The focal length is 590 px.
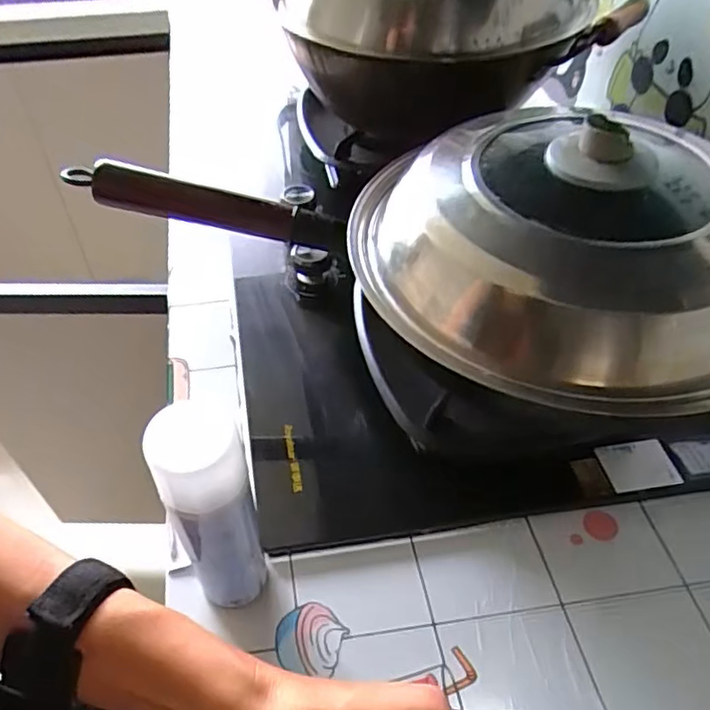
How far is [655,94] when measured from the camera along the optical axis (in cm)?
74.4

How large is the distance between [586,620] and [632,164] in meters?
0.321

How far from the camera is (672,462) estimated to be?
1.685ft

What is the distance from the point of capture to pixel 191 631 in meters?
0.249

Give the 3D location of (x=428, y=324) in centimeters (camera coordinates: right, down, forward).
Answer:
(4.9, -2.0, 40.8)

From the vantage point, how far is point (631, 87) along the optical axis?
770 millimetres

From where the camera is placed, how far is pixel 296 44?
0.690 metres

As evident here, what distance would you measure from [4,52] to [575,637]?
1.627 m

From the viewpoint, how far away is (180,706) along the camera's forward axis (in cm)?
23.6

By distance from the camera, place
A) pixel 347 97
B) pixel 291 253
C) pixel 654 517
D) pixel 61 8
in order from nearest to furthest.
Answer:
pixel 654 517 < pixel 291 253 < pixel 347 97 < pixel 61 8

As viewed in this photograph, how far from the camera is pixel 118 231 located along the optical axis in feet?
5.328

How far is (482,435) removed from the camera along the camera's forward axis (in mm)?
511

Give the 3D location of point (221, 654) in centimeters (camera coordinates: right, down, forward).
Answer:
(-5.8, 13.0, 24.3)

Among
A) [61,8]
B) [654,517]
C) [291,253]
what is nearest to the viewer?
[654,517]

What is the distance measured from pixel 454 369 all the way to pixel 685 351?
0.131m

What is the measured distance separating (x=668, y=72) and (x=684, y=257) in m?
0.463

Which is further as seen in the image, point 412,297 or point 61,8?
point 61,8

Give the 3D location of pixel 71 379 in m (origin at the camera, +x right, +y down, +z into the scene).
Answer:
(-0.397, 0.035, 0.794)

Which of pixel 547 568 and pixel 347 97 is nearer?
pixel 547 568

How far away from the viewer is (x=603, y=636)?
0.430m

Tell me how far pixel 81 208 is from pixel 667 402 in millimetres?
1615

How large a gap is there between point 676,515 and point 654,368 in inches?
8.00

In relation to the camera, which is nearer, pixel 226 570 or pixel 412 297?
pixel 226 570
